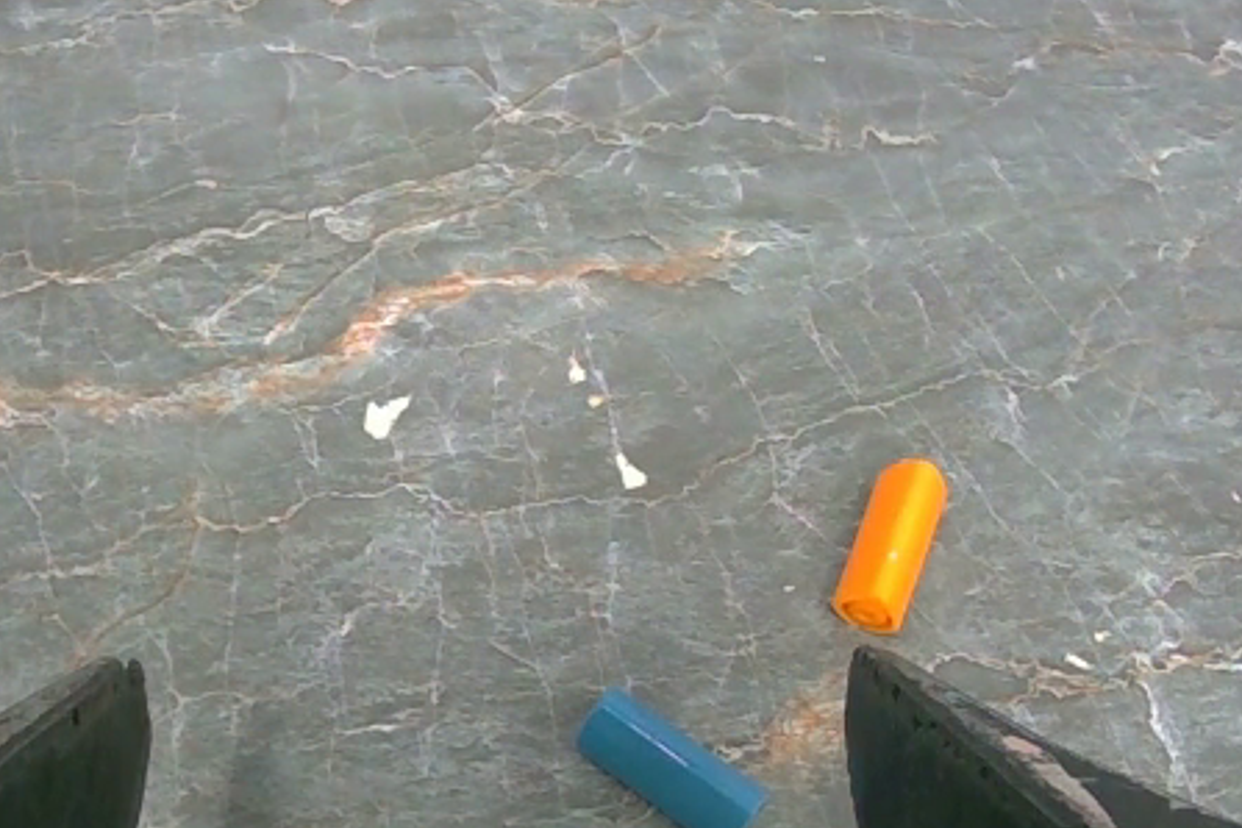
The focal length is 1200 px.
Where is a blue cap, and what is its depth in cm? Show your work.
Position in the image: (634, 746)
Edges: (589, 713), (745, 824)
Apparent size = sqrt((745 - 589)^2 + (824 - 713)^2) = 191 px
Real size: about 3.0 cm
Depth = focal length * real size / apparent size = 1200 * 3.0 / 191 = 18.8 cm
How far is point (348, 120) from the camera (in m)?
0.26
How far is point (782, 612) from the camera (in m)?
0.21
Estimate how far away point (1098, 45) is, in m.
0.28
